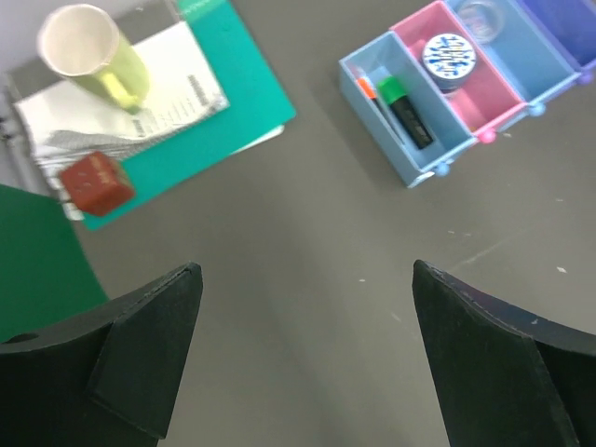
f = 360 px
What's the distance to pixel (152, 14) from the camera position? 50.3 cm.
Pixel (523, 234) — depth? 46.1 cm.
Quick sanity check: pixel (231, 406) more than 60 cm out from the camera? No.
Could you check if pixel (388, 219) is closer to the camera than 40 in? Yes.
